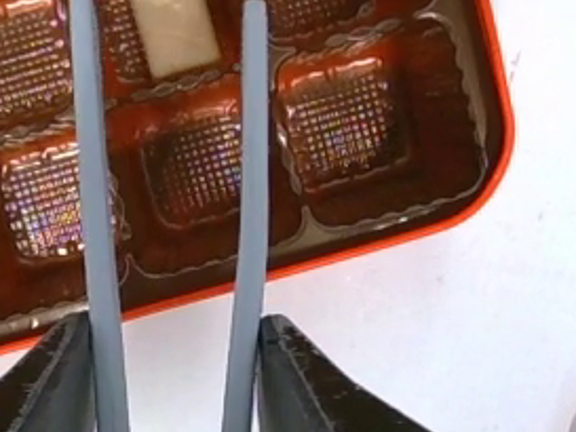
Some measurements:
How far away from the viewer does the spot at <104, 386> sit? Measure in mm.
140 millimetres, roughly.
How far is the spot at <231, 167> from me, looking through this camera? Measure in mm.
It's about 234 millimetres away.
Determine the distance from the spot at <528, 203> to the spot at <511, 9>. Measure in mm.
About 56 millimetres.
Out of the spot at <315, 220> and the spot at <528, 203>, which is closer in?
The spot at <315, 220> is closer to the camera.
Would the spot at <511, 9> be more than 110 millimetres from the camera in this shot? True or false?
true
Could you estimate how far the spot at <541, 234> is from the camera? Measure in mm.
Close to 252 millimetres.
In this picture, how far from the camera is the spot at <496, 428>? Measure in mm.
Looks like 258 millimetres.
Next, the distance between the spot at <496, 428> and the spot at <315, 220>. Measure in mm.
~107 millimetres
